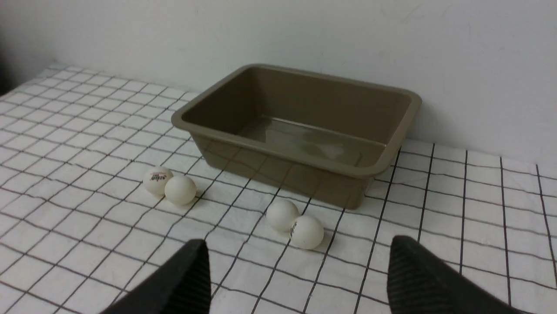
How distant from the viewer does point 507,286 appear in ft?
1.256

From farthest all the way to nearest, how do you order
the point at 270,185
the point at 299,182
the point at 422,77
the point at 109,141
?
the point at 109,141 → the point at 422,77 → the point at 270,185 → the point at 299,182

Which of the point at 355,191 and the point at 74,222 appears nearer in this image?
the point at 355,191

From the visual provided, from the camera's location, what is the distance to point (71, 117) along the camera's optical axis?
0.641m

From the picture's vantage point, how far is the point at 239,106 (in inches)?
24.00

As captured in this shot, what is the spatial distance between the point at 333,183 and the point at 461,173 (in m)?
0.182

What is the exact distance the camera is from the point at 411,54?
21.15 inches

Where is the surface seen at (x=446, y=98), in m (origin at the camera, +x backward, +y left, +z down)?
(-0.554, -0.223, -0.091)

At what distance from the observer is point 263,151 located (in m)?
0.443

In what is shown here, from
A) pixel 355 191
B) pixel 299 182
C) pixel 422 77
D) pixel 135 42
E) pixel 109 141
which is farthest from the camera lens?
pixel 135 42

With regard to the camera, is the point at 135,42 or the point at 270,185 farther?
the point at 135,42

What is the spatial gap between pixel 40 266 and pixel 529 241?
0.523m

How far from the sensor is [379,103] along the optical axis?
1.807 feet

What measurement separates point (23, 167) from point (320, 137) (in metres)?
0.420

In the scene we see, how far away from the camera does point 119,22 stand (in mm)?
703

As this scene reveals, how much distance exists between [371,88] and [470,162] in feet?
0.530

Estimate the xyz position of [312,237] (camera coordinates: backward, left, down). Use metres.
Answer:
(-0.419, -0.027, 0.077)

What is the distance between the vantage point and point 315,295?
1.263 feet

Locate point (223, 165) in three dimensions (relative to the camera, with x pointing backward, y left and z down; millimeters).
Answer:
(-516, 84, 1)

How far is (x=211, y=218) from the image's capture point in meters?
0.466

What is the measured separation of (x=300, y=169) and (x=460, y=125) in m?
0.272

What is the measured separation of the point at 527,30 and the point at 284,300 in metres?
0.425
